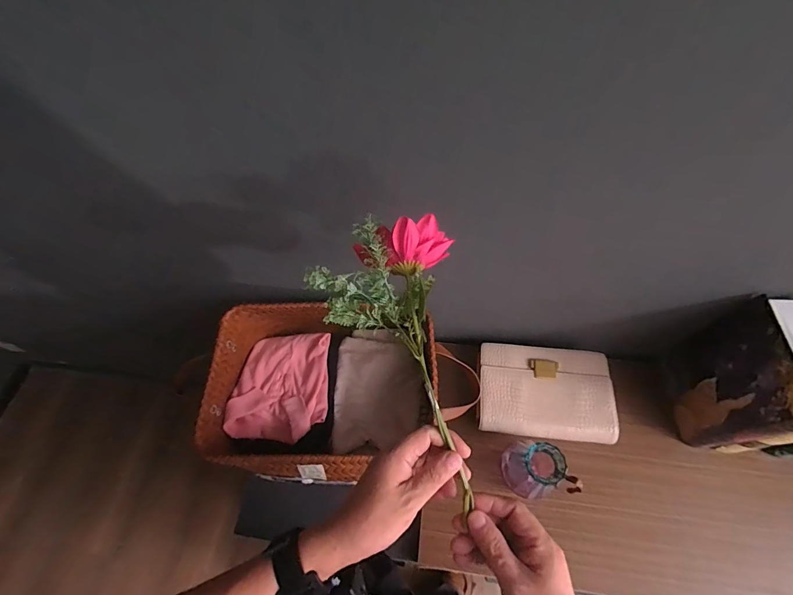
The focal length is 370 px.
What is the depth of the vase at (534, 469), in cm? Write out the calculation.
Edges: (500, 468), (567, 468)
Real span ≈ 11.1 cm
Span in pixels = 567 − 500 = 67 px
Distance from the camera = focal length × real span / span in pixels = 370 × 11.1 / 67 = 61.3 cm
